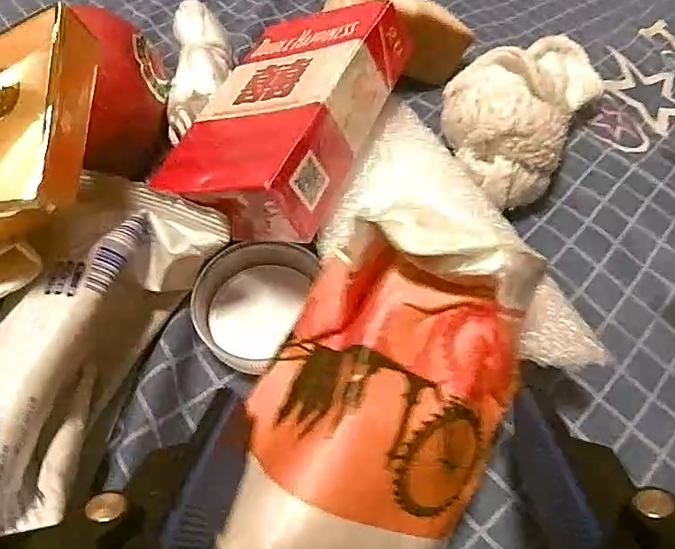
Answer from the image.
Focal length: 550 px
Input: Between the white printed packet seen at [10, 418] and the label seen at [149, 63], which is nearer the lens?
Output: the white printed packet
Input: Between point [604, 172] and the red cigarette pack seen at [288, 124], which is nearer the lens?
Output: the red cigarette pack seen at [288, 124]
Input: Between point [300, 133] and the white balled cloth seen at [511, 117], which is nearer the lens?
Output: point [300, 133]
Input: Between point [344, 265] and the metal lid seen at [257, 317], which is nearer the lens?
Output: point [344, 265]
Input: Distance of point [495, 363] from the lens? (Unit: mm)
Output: 112 millimetres
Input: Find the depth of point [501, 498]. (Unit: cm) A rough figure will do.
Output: 13 centimetres
